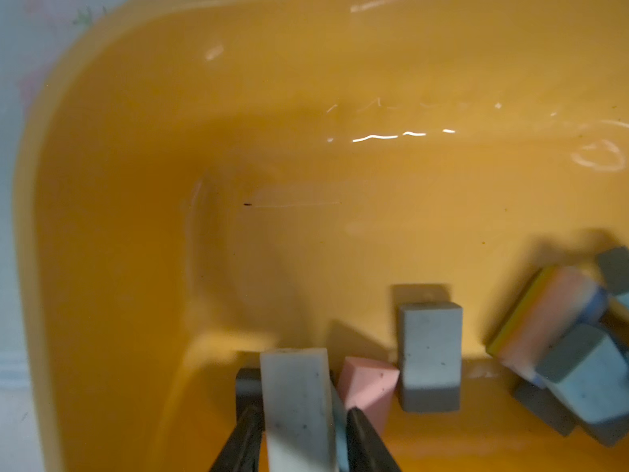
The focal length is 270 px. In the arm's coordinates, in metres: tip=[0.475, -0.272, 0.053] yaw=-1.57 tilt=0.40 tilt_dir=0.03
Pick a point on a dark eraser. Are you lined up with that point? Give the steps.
Dark eraser: at (536, 398)
Going straight down, the gripper lands at: (306, 404)
Error right in the image ~ 0.099 m
Error up in the image ~ -0.010 m (measured parallel to the ground, though from here the point appears above the landing spot)
Image right, in the arm's axes = (cos(yaw), sin(yaw)) = (cos(-1.57), sin(-1.57)) = (0.001, -1.000)
Image up, in the arm's axes = (-sin(yaw), cos(yaw)) = (1.000, 0.001)
Move = error right * image right + error up * image up = 0.099 * (0.001, -1.000) + (-0.010) * (1.000, 0.001) = (-0.010, -0.099) m
New position = tip + move = (0.475, -0.272) + (-0.010, -0.099) = (0.465, -0.371) m
Length of the move = sqrt((-0.010)**2 + (-0.099)**2) = 0.100 m
Lined up (within 0.02 m)? 0.100 >= 0.02, so no
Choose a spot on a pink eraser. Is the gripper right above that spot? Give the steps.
Pink eraser: at (367, 379)
Going straight down, the gripper lands at: (306, 404)
Error right in the image ~ 0.025 m
Error up in the image ~ -0.001 m
Image right, in the arm's axes = (cos(yaw), sin(yaw)) = (cos(-1.57), sin(-1.57)) = (0.001, -1.000)
Image up, in the arm's axes = (-sin(yaw), cos(yaw)) = (1.000, 0.001)
Move = error right * image right + error up * image up = 0.025 * (0.001, -1.000) + (-0.001) * (1.000, 0.001) = (-0.001, -0.025) m
New position = tip + move = (0.475, -0.272) + (-0.001, -0.025) = (0.474, -0.297) m
Length of the move = sqrt((-0.001)**2 + (-0.025)**2) = 0.025 m
Lined up (within 0.02 m)? 0.025 >= 0.02, so no
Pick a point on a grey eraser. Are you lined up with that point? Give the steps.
Grey eraser: at (429, 323)
Going straight down, the gripper lands at: (306, 404)
Error right in the image ~ 0.051 m
Error up in the image ~ 0.021 m
Image right, in the arm's axes = (cos(yaw), sin(yaw)) = (cos(-1.57), sin(-1.57)) = (0.001, -1.000)
Image up, in the arm's axes = (-sin(yaw), cos(yaw)) = (1.000, 0.001)
Move = error right * image right + error up * image up = 0.051 * (0.001, -1.000) + 0.021 * (1.000, 0.001) = (0.021, -0.051) m
New position = tip + move = (0.475, -0.272) + (0.021, -0.051) = (0.496, -0.323) m
Length of the move = sqrt(0.021**2 + (-0.051)**2) = 0.055 m
Lined up (within 0.02 m)? 0.055 >= 0.02, so no
